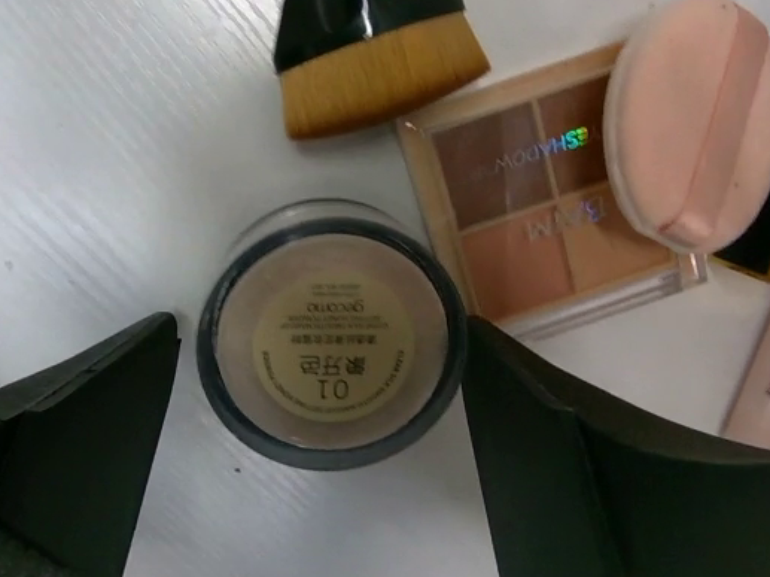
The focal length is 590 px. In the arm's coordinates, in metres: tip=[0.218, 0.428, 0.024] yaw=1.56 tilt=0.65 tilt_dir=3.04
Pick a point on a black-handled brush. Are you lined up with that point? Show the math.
Black-handled brush: pixel (370, 26)
Going straight down, the gripper lands at: (314, 328)
Offset right in the image ~ 0.011 m
Offset up in the image ~ 0.070 m
Image right, in the arm's axes = (cos(yaw), sin(yaw)) = (cos(1.56), sin(1.56)) = (0.011, 1.000)
Image up, in the arm's axes = (-sin(yaw), cos(yaw)) = (-1.000, 0.011)
Move = offset right * image right + offset up * image up = 0.011 * (0.011, 1.000) + 0.070 * (-1.000, 0.011) = (-0.070, 0.012) m
Goal = tip + move = (0.218, 0.428) + (-0.070, 0.012) = (0.148, 0.440) m
Length of the move = sqrt((-0.070)**2 + 0.012**2) = 0.071 m
Lined up (within 0.02 m)? 0.071 >= 0.02, so no
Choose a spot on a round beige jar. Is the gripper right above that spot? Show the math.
Round beige jar: pixel (328, 348)
Going straight down, the gripper lands at: (314, 328)
Offset right in the image ~ 0.002 m
Offset up in the image ~ 0.007 m (as if seen from straight overhead; perspective puts the point's pixel below the landing spot)
Image right, in the arm's axes = (cos(yaw), sin(yaw)) = (cos(1.56), sin(1.56)) = (0.011, 1.000)
Image up, in the arm's axes = (-sin(yaw), cos(yaw)) = (-1.000, 0.011)
Move = offset right * image right + offset up * image up = 0.002 * (0.011, 1.000) + 0.007 * (-1.000, 0.011) = (-0.007, 0.002) m
Goal = tip + move = (0.218, 0.428) + (-0.007, 0.002) = (0.211, 0.430) m
Length of the move = sqrt((-0.007)**2 + 0.002**2) = 0.007 m
Lined up (within 0.02 m)? 0.007 < 0.02, so yes
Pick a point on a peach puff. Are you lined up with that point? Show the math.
Peach puff: pixel (694, 117)
Going straight down, the gripper lands at: (314, 328)
Offset right in the image ~ 0.083 m
Offset up in the image ~ 0.053 m
Image right, in the arm's axes = (cos(yaw), sin(yaw)) = (cos(1.56), sin(1.56)) = (0.011, 1.000)
Image up, in the arm's axes = (-sin(yaw), cos(yaw)) = (-1.000, 0.011)
Move = offset right * image right + offset up * image up = 0.083 * (0.011, 1.000) + 0.053 * (-1.000, 0.011) = (-0.052, 0.084) m
Goal = tip + move = (0.218, 0.428) + (-0.052, 0.084) = (0.166, 0.512) m
Length of the move = sqrt((-0.052)**2 + 0.084**2) = 0.099 m
Lined up (within 0.02 m)? 0.099 >= 0.02, so no
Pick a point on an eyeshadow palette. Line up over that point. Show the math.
Eyeshadow palette: pixel (533, 199)
Going straight down, the gripper lands at: (314, 328)
Offset right in the image ~ 0.055 m
Offset up in the image ~ 0.033 m
Image right, in the arm's axes = (cos(yaw), sin(yaw)) = (cos(1.56), sin(1.56)) = (0.011, 1.000)
Image up, in the arm's axes = (-sin(yaw), cos(yaw)) = (-1.000, 0.011)
Move = offset right * image right + offset up * image up = 0.055 * (0.011, 1.000) + 0.033 * (-1.000, 0.011) = (-0.032, 0.055) m
Goal = tip + move = (0.218, 0.428) + (-0.032, 0.055) = (0.186, 0.483) m
Length of the move = sqrt((-0.032)**2 + 0.055**2) = 0.064 m
Lined up already (within 0.02 m)? 0.064 >= 0.02, so no
